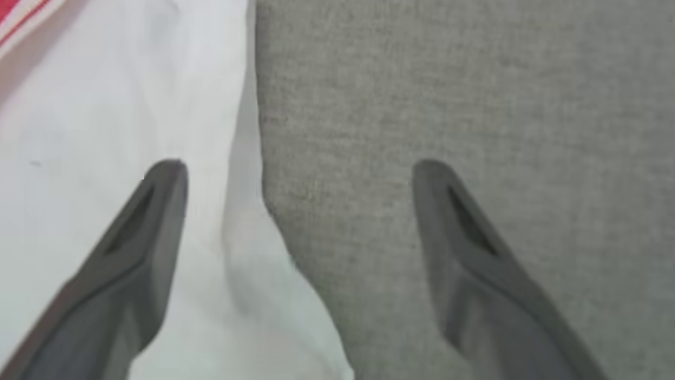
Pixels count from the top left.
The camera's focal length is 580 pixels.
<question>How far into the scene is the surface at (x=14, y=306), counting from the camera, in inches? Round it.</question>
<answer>6</answer>
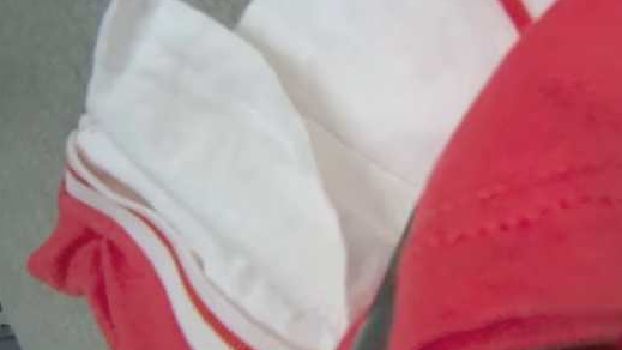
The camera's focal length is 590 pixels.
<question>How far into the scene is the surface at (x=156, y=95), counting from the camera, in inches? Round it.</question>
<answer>5</answer>
